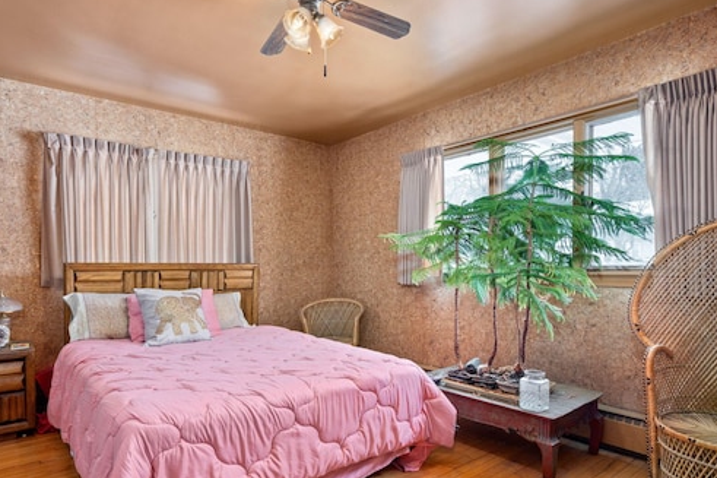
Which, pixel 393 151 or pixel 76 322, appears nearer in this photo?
pixel 76 322

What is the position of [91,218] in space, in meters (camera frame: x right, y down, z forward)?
(-2.20, -0.17, 3.58)

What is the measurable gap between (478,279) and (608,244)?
823 millimetres

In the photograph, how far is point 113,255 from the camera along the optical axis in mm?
3671

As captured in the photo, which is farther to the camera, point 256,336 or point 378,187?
point 378,187

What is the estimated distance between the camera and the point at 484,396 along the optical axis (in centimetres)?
273

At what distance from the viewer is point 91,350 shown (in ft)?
9.14

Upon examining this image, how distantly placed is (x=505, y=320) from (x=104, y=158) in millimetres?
3518

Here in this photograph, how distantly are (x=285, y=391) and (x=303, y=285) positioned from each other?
287 cm

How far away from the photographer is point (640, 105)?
9.13 ft

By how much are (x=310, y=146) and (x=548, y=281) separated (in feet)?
10.4

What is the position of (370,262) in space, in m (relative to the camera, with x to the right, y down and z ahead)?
(0.12, 0.25, 4.67)

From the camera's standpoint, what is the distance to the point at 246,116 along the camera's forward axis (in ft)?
13.9

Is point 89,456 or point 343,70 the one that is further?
point 343,70

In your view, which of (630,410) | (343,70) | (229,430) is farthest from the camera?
(343,70)

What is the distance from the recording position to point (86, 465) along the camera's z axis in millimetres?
1859

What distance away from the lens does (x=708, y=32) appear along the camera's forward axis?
2591mm

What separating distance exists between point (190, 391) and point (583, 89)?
304cm

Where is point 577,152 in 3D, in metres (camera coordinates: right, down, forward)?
(1.43, -0.56, 3.01)

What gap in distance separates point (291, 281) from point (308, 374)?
2.57 m

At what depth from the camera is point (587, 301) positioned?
2992 millimetres

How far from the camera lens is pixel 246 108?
4.02 m

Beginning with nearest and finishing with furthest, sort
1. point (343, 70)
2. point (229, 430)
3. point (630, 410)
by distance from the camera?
point (229, 430), point (630, 410), point (343, 70)
